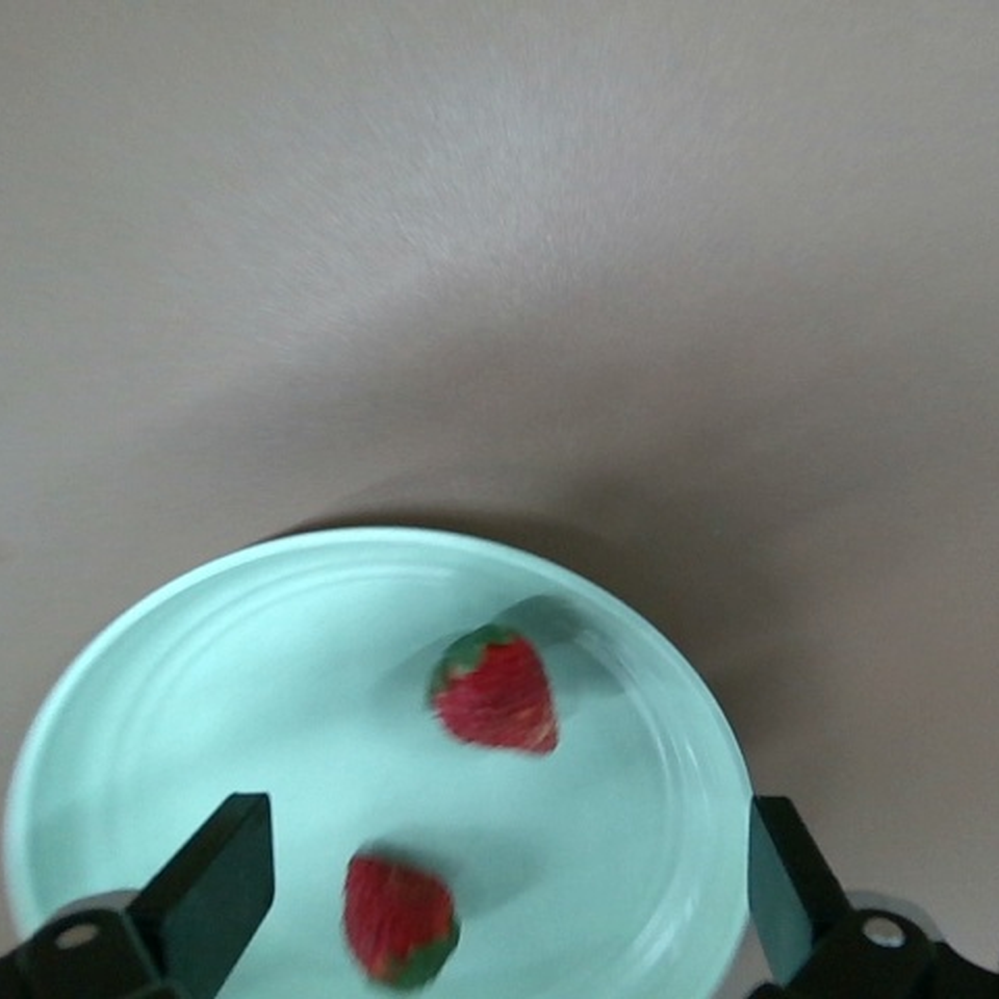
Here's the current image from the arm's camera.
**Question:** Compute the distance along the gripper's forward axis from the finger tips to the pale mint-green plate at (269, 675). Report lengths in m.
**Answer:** Looks like 0.058 metres.

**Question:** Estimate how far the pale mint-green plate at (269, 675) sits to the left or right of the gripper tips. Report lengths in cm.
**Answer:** 7.1 centimetres to the left, roughly.

